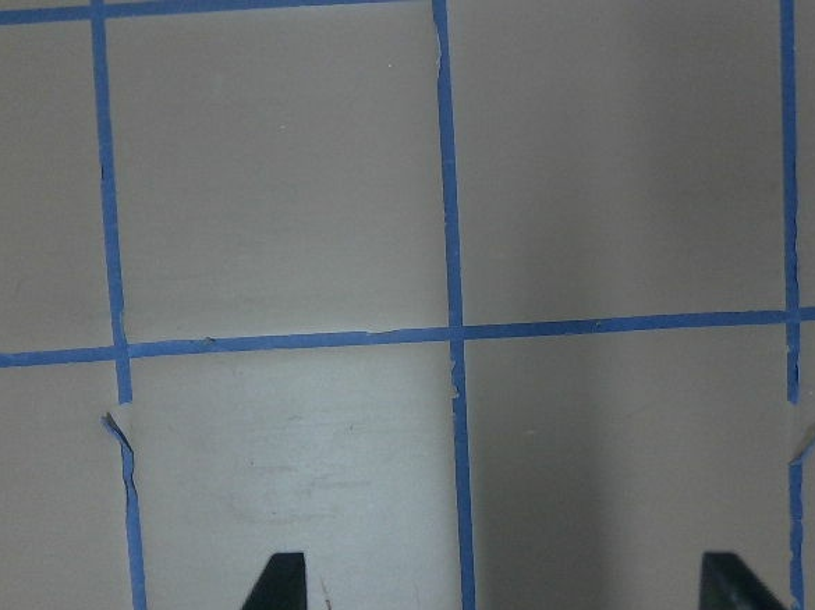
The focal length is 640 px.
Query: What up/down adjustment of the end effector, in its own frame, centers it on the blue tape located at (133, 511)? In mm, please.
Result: 102mm down
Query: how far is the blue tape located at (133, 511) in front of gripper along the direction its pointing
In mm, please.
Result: ~299mm
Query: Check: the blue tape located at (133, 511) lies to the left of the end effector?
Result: Yep
